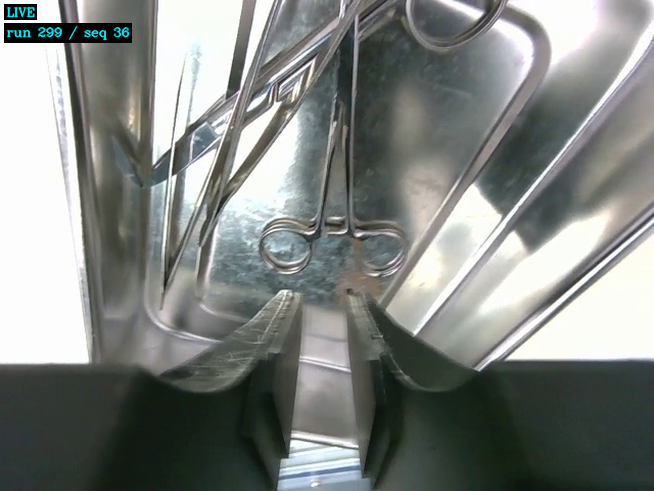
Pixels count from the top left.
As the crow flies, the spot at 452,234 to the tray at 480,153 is 3.8 cm.
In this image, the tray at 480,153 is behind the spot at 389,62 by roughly 2.1 cm.
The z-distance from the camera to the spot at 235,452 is 6.1 cm.
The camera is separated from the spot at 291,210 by 16.3 cm.
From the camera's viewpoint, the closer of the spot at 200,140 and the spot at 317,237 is the spot at 200,140.
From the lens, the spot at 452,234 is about 17.0 cm away.
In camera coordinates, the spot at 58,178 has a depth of 15.7 cm.
